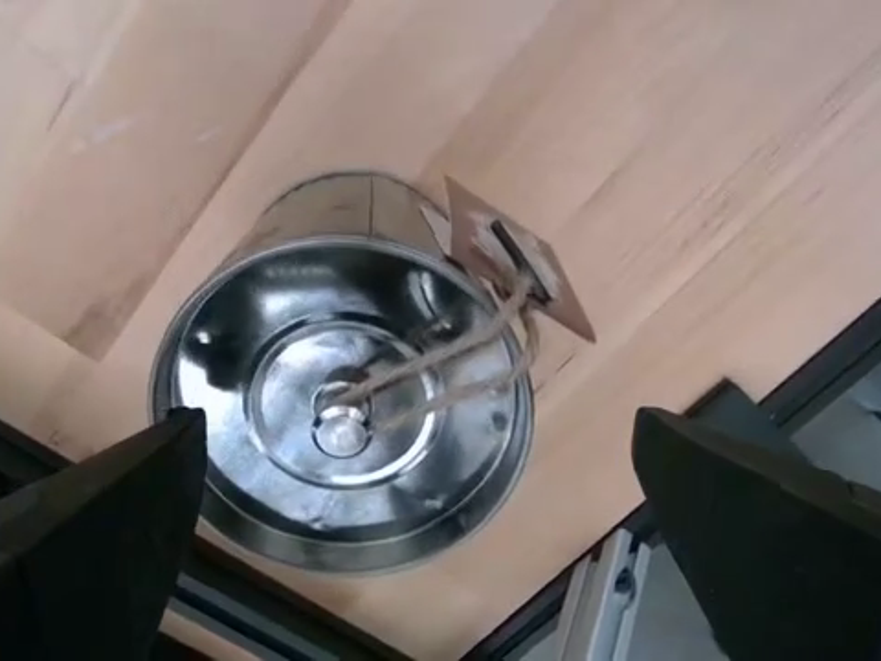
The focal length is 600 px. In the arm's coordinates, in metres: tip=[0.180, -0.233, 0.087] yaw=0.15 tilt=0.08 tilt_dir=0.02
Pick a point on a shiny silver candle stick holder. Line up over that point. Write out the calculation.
Shiny silver candle stick holder: pixel (340, 368)
Spot straight below the gripper: (417, 401)
Gap right in the image ~ -0.016 m
Gap up in the image ~ 0.008 m
Image right, in the arm's axes = (cos(yaw), sin(yaw)) = (cos(0.15), sin(0.15)) = (0.989, 0.149)
Image up, in the arm's axes = (-sin(yaw), cos(yaw)) = (-0.149, 0.989)
Move = gap right * image right + gap up * image up = -0.016 * (0.989, 0.149) + 0.008 * (-0.149, 0.989) = (-0.017, 0.006) m
Target = tip + move = (0.180, -0.233) + (-0.017, 0.006) = (0.163, -0.227) m
Distance to move = sqrt((-0.017)**2 + 0.006**2) = 0.018 m
Already lined up (within 0.02 m)? 0.018 < 0.02, so yes
